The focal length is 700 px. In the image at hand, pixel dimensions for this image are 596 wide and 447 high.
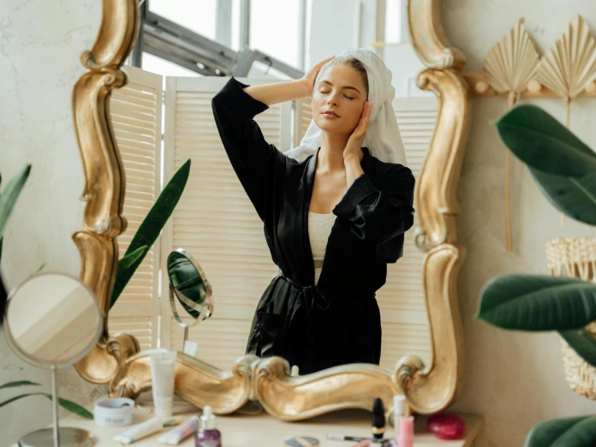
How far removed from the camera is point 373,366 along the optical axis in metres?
1.23

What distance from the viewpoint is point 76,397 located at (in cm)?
152

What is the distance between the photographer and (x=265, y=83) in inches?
52.3

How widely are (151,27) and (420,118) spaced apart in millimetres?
587

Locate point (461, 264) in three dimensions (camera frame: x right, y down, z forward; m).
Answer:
(0.29, 0.07, 1.22)

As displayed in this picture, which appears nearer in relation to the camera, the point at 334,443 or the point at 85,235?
the point at 334,443

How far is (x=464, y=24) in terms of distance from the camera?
125 cm

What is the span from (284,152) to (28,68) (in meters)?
0.64

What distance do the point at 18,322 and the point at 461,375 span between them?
0.75m

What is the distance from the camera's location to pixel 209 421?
1164mm

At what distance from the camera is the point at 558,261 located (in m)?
1.16

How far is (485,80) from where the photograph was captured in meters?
1.22

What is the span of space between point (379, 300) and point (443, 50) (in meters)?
0.45

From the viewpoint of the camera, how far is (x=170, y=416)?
133cm

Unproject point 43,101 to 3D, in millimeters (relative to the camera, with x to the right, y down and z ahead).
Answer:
(-552, -264, 1526)

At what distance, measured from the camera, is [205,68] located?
4.51ft

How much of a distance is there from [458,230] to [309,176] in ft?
0.94

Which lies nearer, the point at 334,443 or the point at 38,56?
the point at 334,443

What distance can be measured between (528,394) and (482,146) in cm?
45

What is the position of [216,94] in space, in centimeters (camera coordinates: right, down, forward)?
(-16, -25, 136)

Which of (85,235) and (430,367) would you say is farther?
(85,235)
